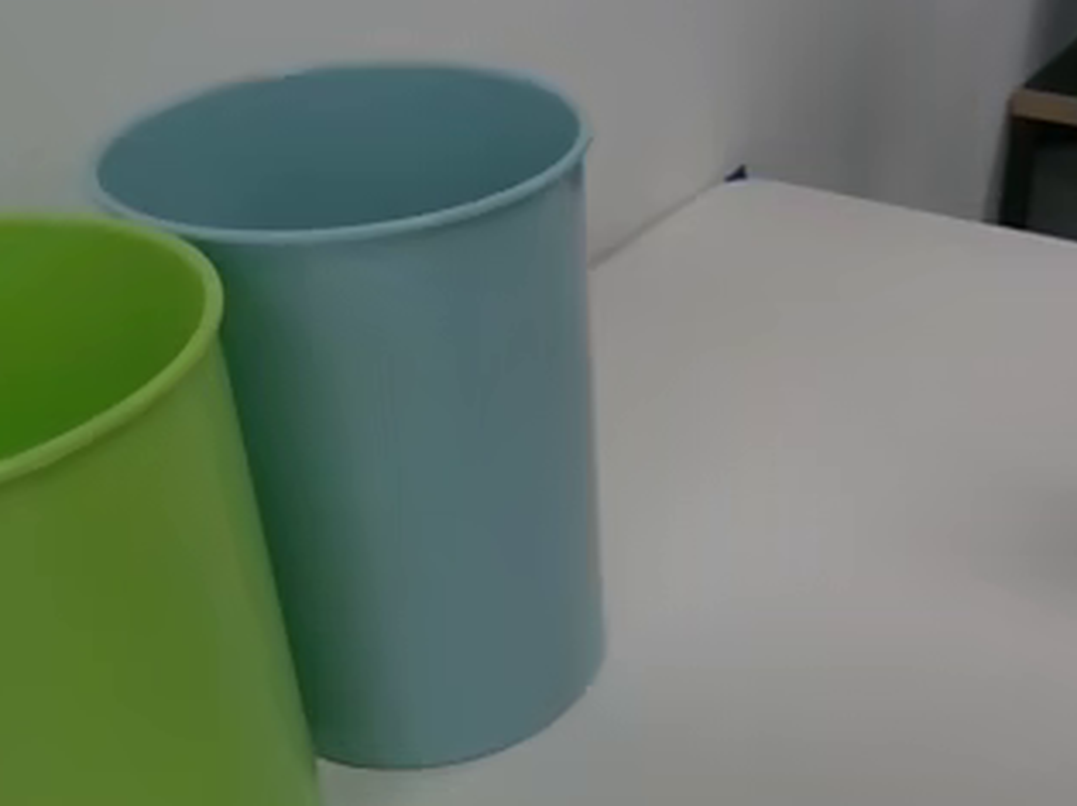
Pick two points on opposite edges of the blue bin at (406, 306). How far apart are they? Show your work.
Physical span ≈ 26.3 cm
Opposite edges: (308, 74), (560, 712)
Span in pixels = √((560 − 308)² + (712 − 74)²) = 686 px
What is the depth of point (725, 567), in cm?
62.4
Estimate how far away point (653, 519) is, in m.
0.654
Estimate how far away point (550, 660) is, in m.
0.526
